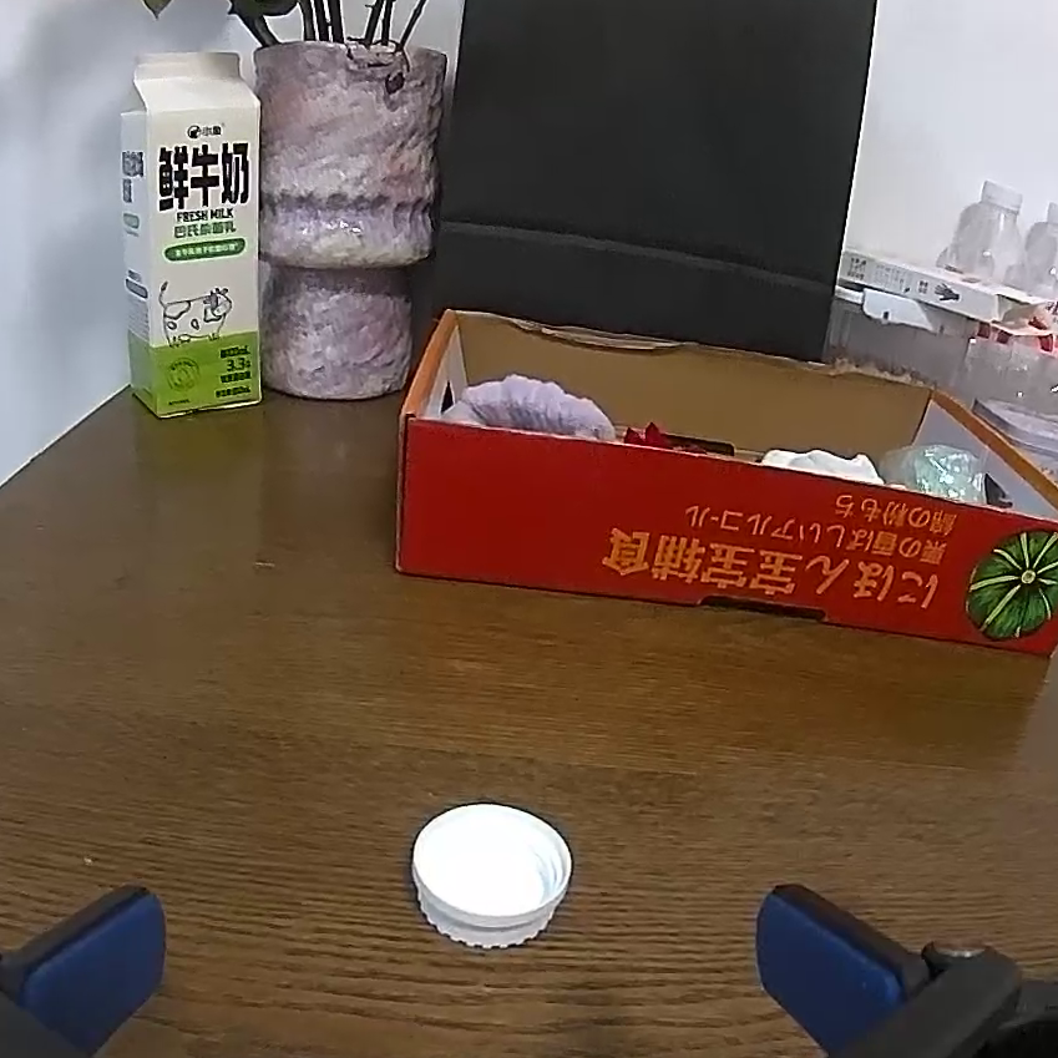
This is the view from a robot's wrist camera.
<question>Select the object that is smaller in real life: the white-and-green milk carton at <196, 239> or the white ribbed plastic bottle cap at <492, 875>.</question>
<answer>white ribbed plastic bottle cap</answer>
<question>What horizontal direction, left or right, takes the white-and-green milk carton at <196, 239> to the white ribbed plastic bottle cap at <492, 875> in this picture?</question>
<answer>right</answer>
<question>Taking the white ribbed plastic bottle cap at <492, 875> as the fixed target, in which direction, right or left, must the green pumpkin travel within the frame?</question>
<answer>left</answer>
